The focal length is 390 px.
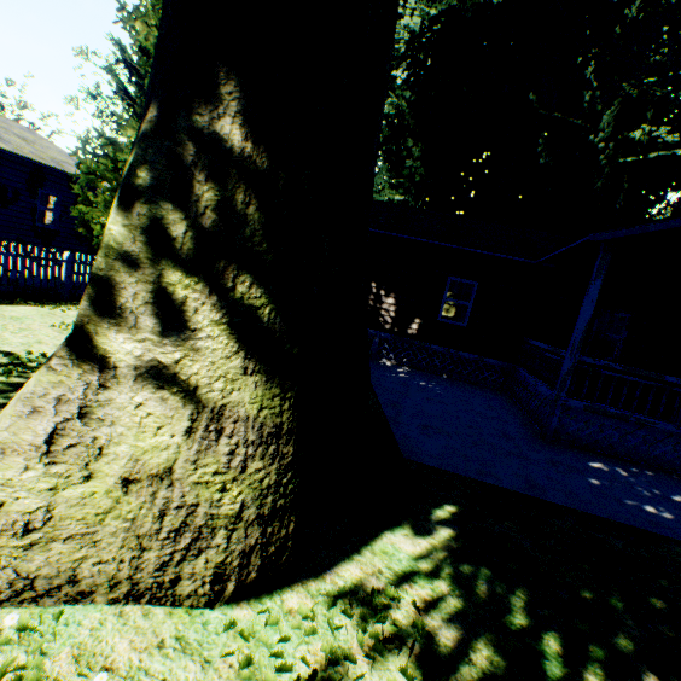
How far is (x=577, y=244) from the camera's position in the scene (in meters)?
8.20

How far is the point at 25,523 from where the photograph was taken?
2411mm

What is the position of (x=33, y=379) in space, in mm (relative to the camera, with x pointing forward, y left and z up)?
(2776, 2135, -283)

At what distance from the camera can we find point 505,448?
293 inches

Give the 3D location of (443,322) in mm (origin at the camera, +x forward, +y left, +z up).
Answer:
(13733, -3720, 589)

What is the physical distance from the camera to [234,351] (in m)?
2.66

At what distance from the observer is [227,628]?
253 cm

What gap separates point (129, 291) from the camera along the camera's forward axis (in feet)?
8.75

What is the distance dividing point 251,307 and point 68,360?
1.30 m

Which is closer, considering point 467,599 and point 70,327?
point 467,599

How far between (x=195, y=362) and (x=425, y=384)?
396 inches

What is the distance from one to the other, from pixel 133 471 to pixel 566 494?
614cm

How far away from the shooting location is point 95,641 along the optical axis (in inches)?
90.9

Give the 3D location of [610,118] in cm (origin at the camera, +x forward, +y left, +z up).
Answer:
(2511, -1760, 1434)

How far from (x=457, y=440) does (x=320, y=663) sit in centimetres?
547

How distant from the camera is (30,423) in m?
2.57

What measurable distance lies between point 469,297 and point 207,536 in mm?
22386

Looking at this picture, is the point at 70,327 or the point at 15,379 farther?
the point at 70,327

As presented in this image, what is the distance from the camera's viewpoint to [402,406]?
8891 mm

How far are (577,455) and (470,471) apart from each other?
3.63 meters

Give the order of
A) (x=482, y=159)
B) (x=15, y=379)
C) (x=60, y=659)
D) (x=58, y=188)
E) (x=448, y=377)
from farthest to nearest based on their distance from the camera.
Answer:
(x=482, y=159) > (x=58, y=188) > (x=448, y=377) > (x=15, y=379) > (x=60, y=659)

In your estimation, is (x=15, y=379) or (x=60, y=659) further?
(x=15, y=379)

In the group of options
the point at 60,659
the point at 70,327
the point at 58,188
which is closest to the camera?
the point at 60,659
